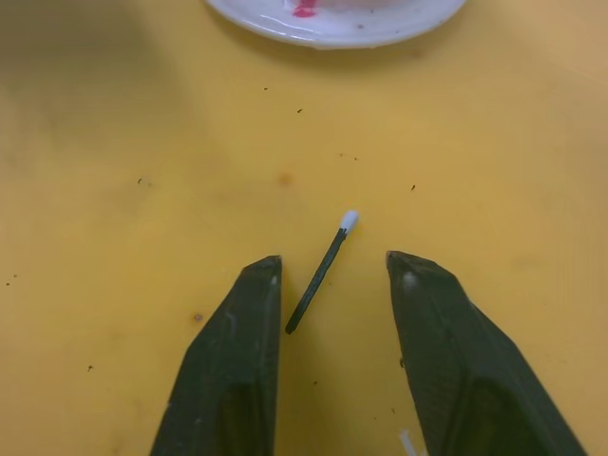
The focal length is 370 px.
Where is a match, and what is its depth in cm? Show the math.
Location: (322, 271)
Endpoints: (289, 333), (354, 211)
Apparent span = sqrt((354 - 289)^2 + (333 - 211)^2) = 138 px
Actual span ≈ 4.2 cm
Distance = focal length * actual span / apparent span = 370 * 4.2 / 138 = 11.3 cm
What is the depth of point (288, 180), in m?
0.120
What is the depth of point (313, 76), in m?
0.141
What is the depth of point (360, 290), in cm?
10.5
